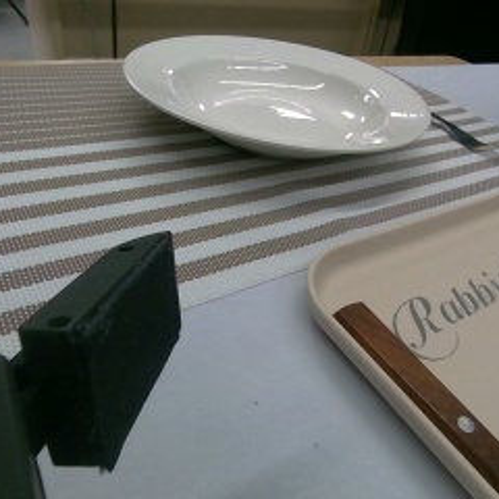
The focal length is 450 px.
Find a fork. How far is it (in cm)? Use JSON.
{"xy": [470, 142], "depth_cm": 39.2}
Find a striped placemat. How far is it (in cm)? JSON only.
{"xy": [36, 167], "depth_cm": 24.2}
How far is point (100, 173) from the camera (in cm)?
24.8
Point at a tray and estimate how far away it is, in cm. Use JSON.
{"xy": [473, 250], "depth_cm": 25.1}
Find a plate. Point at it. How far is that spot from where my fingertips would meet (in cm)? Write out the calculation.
Where the fingertips would meet: pixel (356, 257), depth ~ 11.2 cm
Plate: pixel (290, 98), depth ~ 37.2 cm
Ahead = object depth - fingertip depth = 37.2 - 11.2 = 26.0 cm
Right of the fingertips ~ -3.1 cm
Down from the fingertips ~ -12.6 cm
Distance = sqrt(ahead**2 + right**2 + down**2) = sqrt(26.0**2 + (-3.1)**2 + (-12.6)**2) = 29.1 cm
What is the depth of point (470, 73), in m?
0.596
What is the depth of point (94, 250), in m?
0.199
